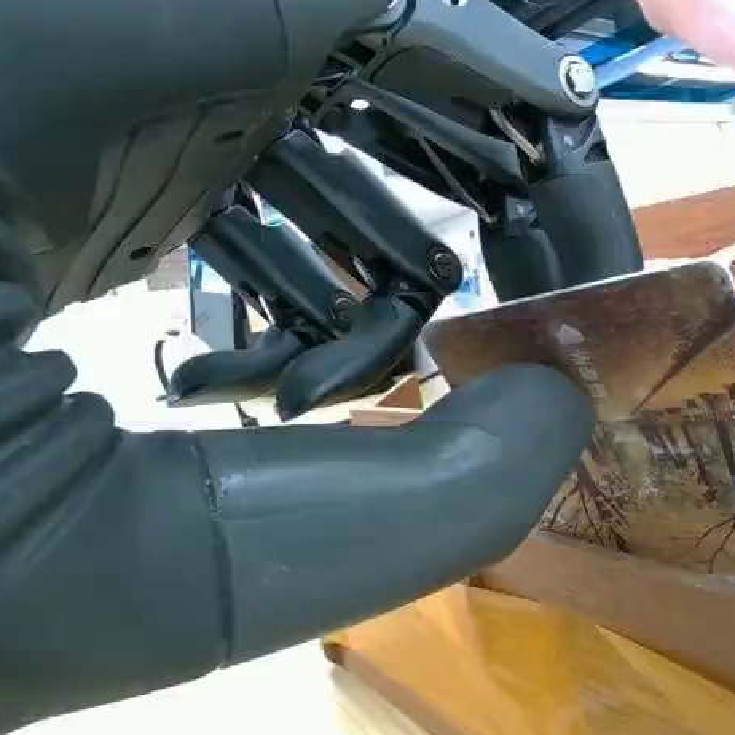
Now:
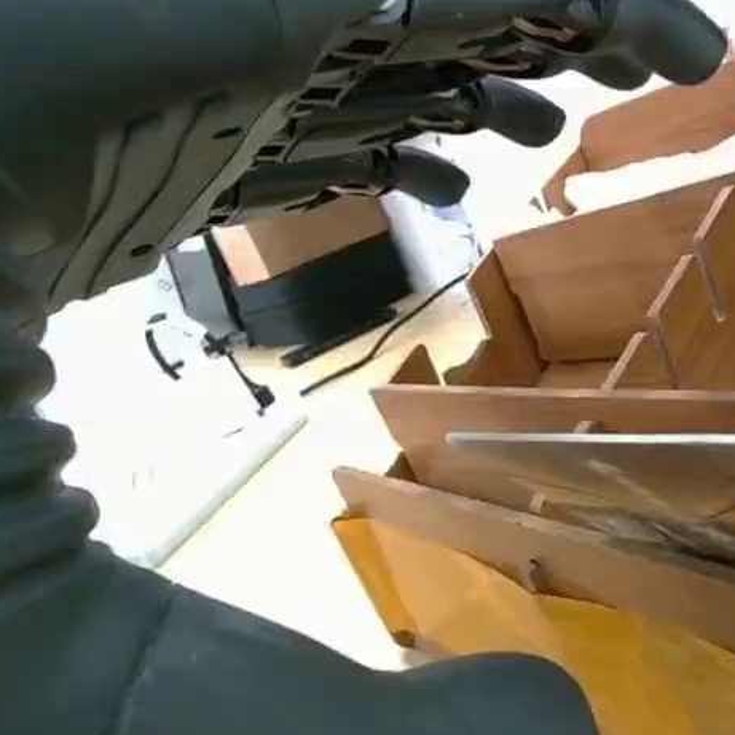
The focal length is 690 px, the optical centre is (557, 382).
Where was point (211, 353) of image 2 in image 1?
hidden
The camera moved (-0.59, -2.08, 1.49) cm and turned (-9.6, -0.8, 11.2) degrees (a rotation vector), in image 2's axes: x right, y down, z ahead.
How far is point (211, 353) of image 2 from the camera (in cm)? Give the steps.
In image 1: hidden, so can't triangulate
Depth ≈ 54.2 cm
